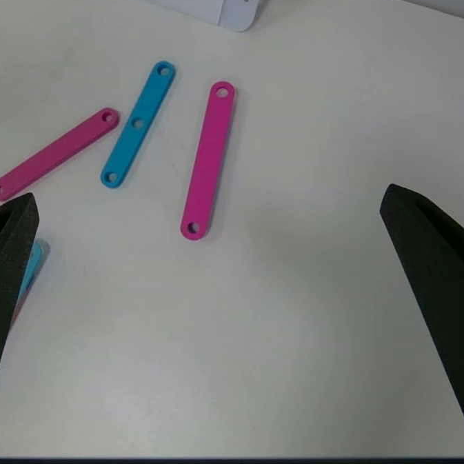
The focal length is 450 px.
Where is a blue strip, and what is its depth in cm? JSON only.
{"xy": [136, 127], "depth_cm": 38.3}
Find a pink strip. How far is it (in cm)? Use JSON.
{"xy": [87, 132], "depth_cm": 38.3}
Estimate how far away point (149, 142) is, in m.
0.380
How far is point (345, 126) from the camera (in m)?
0.357
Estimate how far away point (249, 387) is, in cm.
32.7
